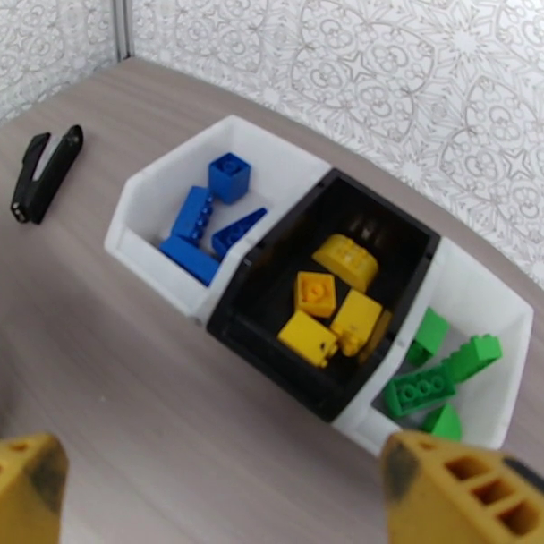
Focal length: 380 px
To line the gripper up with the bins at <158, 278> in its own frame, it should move 5.7 cm to the left and 5.6 cm down.
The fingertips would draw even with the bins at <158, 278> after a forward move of 20.9 cm.
